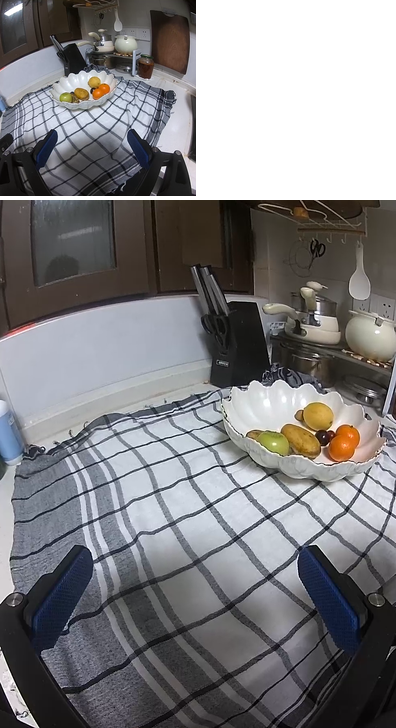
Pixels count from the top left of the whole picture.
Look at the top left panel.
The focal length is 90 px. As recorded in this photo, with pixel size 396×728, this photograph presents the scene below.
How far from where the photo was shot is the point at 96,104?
31.7 cm

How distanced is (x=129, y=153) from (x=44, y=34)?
0.843 meters

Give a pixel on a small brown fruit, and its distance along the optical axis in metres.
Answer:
(75, 98), 0.356 metres

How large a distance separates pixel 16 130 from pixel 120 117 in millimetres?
429

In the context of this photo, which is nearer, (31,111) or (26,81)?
(31,111)

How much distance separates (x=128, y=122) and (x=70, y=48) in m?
0.546

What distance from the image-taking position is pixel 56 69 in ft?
2.096

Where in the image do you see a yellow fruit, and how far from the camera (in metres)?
(94, 81), 0.422 metres

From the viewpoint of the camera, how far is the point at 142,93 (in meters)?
0.404

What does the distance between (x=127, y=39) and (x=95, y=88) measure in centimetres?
39.9

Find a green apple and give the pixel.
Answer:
(65, 97)

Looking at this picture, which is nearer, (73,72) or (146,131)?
(146,131)

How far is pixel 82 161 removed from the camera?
19.0cm

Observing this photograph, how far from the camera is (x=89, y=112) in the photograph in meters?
0.335

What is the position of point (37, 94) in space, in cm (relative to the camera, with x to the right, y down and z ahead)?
(-37.1, -2.8, 48.4)

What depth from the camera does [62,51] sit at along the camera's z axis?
506mm

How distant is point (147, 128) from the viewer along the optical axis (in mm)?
250

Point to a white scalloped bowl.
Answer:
(76,81)

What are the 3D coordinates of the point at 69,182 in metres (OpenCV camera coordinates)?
(-0.063, 0.195, 0.142)

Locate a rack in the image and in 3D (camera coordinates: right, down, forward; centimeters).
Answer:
(135, 61), at (22.5, -21.8, 49.7)

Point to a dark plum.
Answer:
(92,90)

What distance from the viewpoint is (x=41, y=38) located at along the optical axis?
490mm

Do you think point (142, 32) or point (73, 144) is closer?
point (73, 144)
